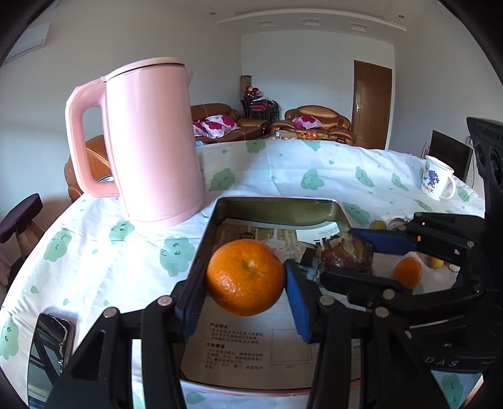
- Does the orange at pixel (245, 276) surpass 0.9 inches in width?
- yes
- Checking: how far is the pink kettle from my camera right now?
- about 6.6 inches
